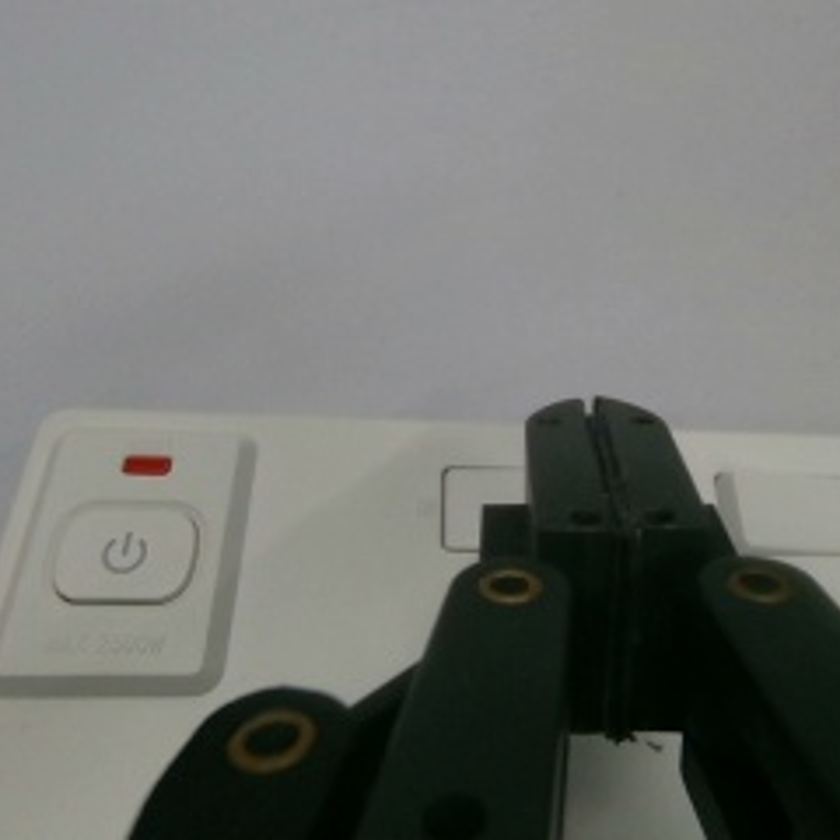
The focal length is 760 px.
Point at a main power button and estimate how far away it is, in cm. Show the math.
Pixel: (127, 540)
Edges: (57, 554), (194, 554)
Apparent span = 194 - 57 = 137 px
Physical span ≈ 1.8 cm
Distance = focal length × physical span / apparent span = 760 × 1.8 / 137 = 10.0 cm
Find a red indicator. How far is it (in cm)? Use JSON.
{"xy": [141, 463], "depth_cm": 11.0}
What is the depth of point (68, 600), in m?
0.100
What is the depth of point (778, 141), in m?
0.209
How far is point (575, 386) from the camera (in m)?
0.160
